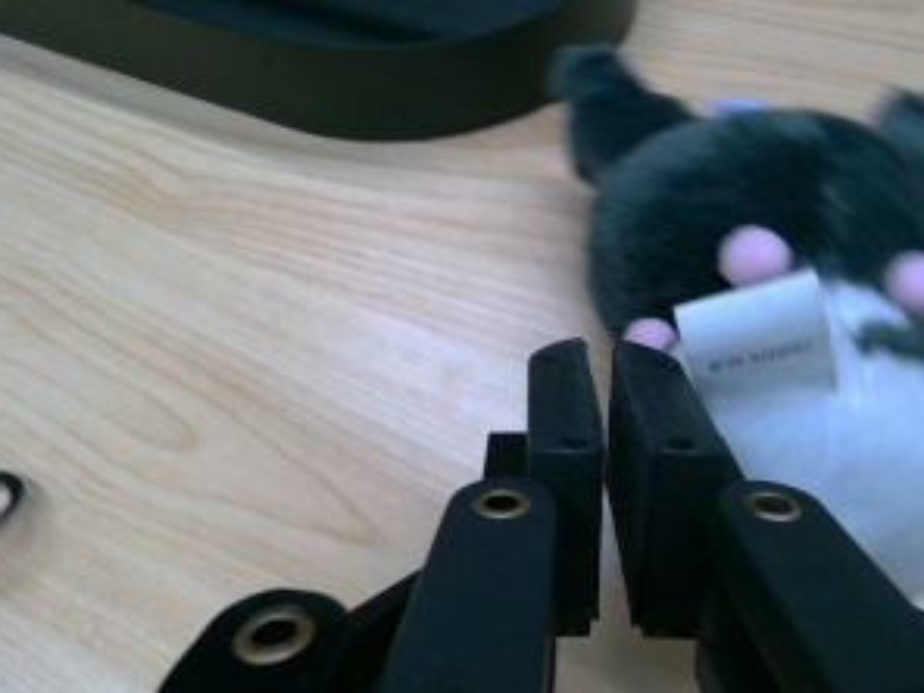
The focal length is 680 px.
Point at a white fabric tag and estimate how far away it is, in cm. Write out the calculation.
Pixel: (756, 335)
Opposite edges: (746, 288), (768, 398)
Apparent span = sqrt((768 - 746)**2 + (398 - 288)**2) = 112 px
Real span ~ 1.5 cm
Depth = focal length * real span / apparent span = 680 * 1.5 / 112 = 9.1 cm
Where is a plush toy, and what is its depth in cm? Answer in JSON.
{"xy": [750, 195], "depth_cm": 11.9}
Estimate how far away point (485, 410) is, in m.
0.150
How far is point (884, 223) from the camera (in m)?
0.117
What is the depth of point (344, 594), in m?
0.130
